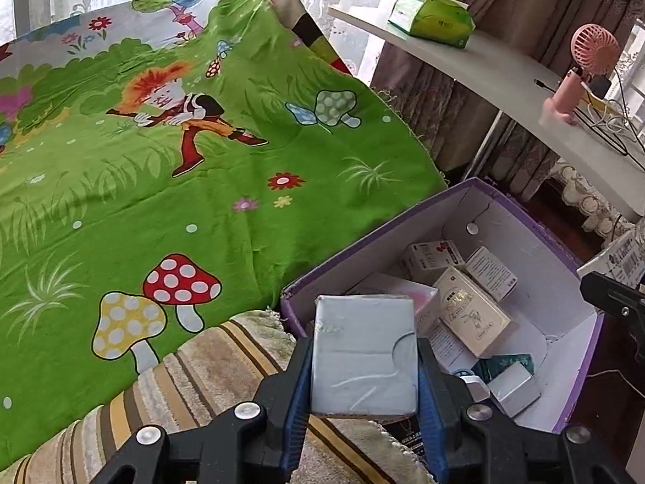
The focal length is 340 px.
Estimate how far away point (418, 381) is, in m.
0.101
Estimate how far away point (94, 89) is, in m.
0.344
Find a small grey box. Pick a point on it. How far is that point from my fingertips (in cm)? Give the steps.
Where the fingertips would meet: pixel (360, 346), depth ≈ 13.1 cm
Small grey box: pixel (364, 355), depth ≈ 10.5 cm
Ahead = object depth − fingertip depth = 10.5 − 13.1 = -2.6 cm
Right of the fingertips ≈ 0.1 cm
Down from the fingertips ≈ -0.4 cm
Distance = √(ahead² + right² + down²) = √((-2.6)² + 0.1² + (-0.4)²) = 2.6 cm
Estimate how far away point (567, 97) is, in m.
0.447
